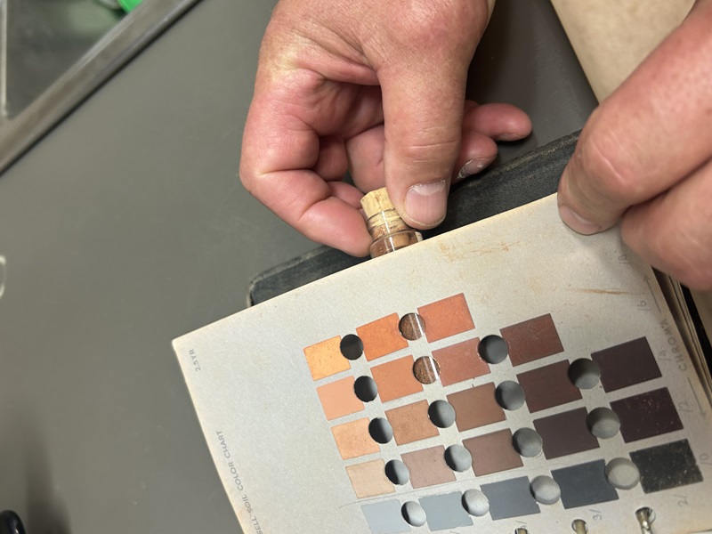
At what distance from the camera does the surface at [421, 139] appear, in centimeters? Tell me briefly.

The depth of the surface at [421, 139] is 26.1 cm.

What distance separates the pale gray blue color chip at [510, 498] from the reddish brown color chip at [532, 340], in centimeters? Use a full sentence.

Measured in 3D, the distance from the pale gray blue color chip at [510, 498] to the reddish brown color chip at [532, 340] is 5.6 cm.

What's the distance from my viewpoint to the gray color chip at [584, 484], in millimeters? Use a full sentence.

The gray color chip at [584, 484] is at a depth of 241 mm.

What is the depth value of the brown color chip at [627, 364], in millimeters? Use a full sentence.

In camera coordinates, the brown color chip at [627, 364] has a depth of 234 mm.

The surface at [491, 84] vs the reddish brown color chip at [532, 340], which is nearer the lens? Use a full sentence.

Looking at the surface at [491, 84] and the reddish brown color chip at [532, 340], the camera sits closer to the reddish brown color chip at [532, 340].

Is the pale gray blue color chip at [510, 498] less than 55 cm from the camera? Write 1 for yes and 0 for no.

1

